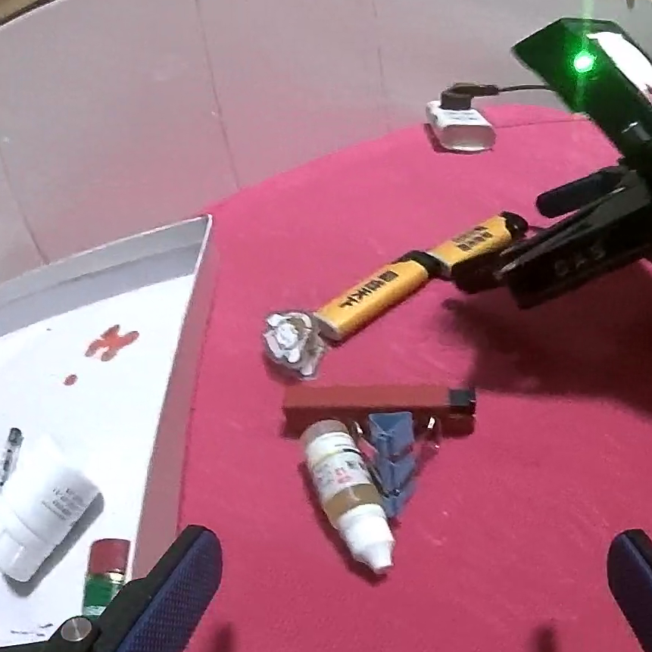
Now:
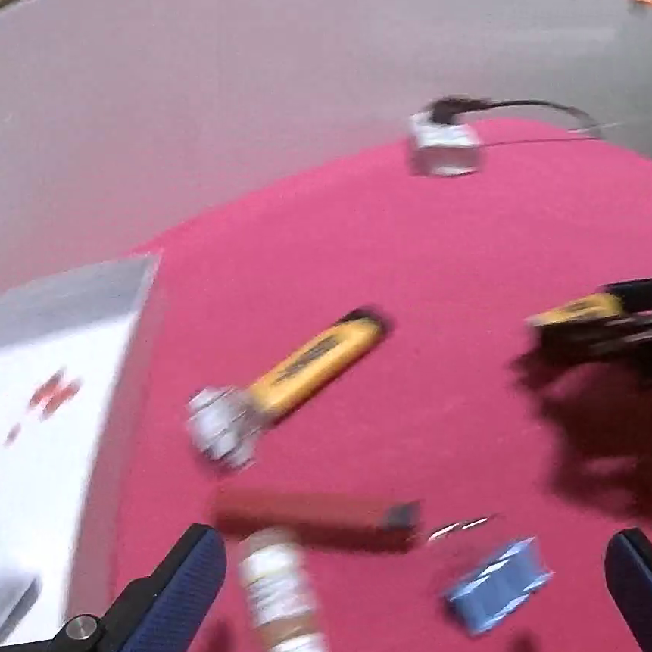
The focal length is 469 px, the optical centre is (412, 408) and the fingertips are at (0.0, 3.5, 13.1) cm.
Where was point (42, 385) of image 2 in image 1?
[98, 339]
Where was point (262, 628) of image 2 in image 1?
[330, 501]
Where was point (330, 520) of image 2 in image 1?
[398, 406]
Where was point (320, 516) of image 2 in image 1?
[388, 404]
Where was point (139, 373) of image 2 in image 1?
[202, 314]
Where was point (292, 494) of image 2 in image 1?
[360, 390]
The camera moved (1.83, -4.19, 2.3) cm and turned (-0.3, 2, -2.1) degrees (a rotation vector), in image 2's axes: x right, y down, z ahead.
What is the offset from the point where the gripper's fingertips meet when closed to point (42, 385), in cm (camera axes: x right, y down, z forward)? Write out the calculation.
Same point in image 1: (98, 339)
Lens distortion: too large to triangulate
Depth by eye ≈ 22.1 cm
Right of the camera ≈ -22.8 cm
Down from the camera ≈ -1.4 cm
From the fingertips = (right, down, depth) - fingertips = (-22.8, -1.4, 22.1) - (0.0, 3.5, 13.1) = (-22.8, -4.9, 9.0) cm
Is that point where the fingertips would close? no
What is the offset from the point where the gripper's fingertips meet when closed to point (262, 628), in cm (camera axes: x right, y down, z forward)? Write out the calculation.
Same point in image 1: (330, 501)
Lens distortion: too large to triangulate
Depth by eye ≈ 13.1 cm
Right of the camera ≈ -4.8 cm
Down from the camera ≈ 7.0 cm
From the fingertips = (right, down, depth) - fingertips = (-4.8, 7.0, 13.1) - (0.0, 3.5, 13.1) = (-4.8, 3.5, 0.0) cm
Is that point where the fingertips would close? no
